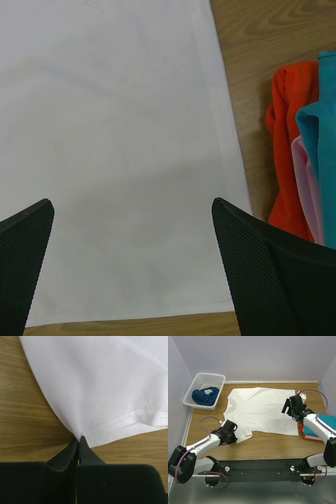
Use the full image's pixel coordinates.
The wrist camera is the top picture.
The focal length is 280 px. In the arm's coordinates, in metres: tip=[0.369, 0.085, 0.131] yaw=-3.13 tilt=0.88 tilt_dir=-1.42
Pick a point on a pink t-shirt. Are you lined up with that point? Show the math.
Pink t-shirt: pixel (304, 181)
Spot straight below the gripper: (155, 189)
Error right in the picture ≈ 0.115 m
Error up in the picture ≈ 0.009 m
Picture right, in the arm's axes = (cos(yaw), sin(yaw)) = (cos(-3.13), sin(-3.13)) = (-1.000, -0.012)
Picture up, in the arm's axes = (-sin(yaw), cos(yaw)) = (0.012, -1.000)
Move = error right × picture right + error up × picture up = 0.115 × (-1.000, -0.012) + 0.009 × (0.012, -1.000) = (-0.115, -0.010) m
Goal = tip + move = (0.369, 0.085) + (-0.115, -0.010) = (0.254, 0.075) m
Length of the move = √((-0.115)² + (-0.010)²) = 0.115 m
Lined up (within 0.02 m)? 0.115 ≥ 0.02, so no
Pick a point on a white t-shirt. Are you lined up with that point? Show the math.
White t-shirt: pixel (77, 126)
Spot straight below the gripper: (155, 189)
Error right in the picture ≈ -0.076 m
Error up in the picture ≈ 0.064 m
Picture right, in the arm's axes = (cos(yaw), sin(yaw)) = (cos(-3.13), sin(-3.13)) = (-1.000, -0.012)
Picture up, in the arm's axes = (-sin(yaw), cos(yaw)) = (0.012, -1.000)
Move = error right × picture right + error up × picture up = -0.076 × (-1.000, -0.012) + 0.064 × (0.012, -1.000) = (0.077, -0.063) m
Goal = tip + move = (0.369, 0.085) + (0.077, -0.063) = (0.446, 0.022) m
Length of the move = √(0.077² + (-0.063)²) = 0.099 m
Lined up (within 0.02 m)? 0.099 ≥ 0.02, so no
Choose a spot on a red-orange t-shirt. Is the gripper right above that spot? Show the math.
Red-orange t-shirt: pixel (283, 140)
Spot straight below the gripper: (155, 189)
Error right in the picture ≈ 0.106 m
Error up in the picture ≈ 0.041 m
Picture right, in the arm's axes = (cos(yaw), sin(yaw)) = (cos(-3.13), sin(-3.13)) = (-1.000, -0.012)
Picture up, in the arm's axes = (-sin(yaw), cos(yaw)) = (0.012, -1.000)
Move = error right × picture right + error up × picture up = 0.106 × (-1.000, -0.012) + 0.041 × (0.012, -1.000) = (-0.106, -0.042) m
Goal = tip + move = (0.369, 0.085) + (-0.106, -0.042) = (0.263, 0.043) m
Length of the move = √((-0.106)² + (-0.042)²) = 0.114 m
Lined up (within 0.02 m)? 0.114 ≥ 0.02, so no
